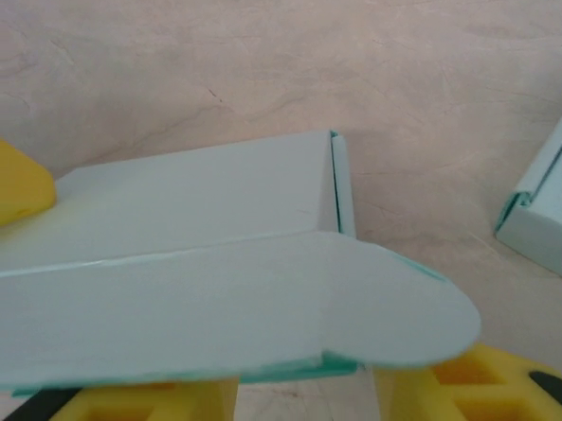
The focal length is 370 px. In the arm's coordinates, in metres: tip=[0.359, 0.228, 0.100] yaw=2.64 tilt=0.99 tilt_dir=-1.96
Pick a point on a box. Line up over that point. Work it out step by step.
Box: pixel (552, 219)
Going straight down, the gripper lands at: (339, 368)
Offset right in the picture ≈ 0.089 m
Offset up in the picture ≈ 0.045 m
Picture right, in the arm's axes = (cos(yaw), sin(yaw)) = (cos(2.64), sin(2.64)) = (-0.877, 0.481)
Picture up, in the arm's axes = (-sin(yaw), cos(yaw)) = (-0.481, -0.877)
Move = offset right * picture right + offset up * picture up = 0.089 * (-0.877, 0.481) + 0.045 * (-0.481, -0.877) = (-0.100, 0.003) m
Target = tip + move = (0.359, 0.228) + (-0.100, 0.003) = (0.259, 0.231) m
Distance to move = sqrt((-0.100)^2 + 0.003^2) = 0.100 m
Lined up to begin with (within 0.02 m)? 0.100 >= 0.02, so no
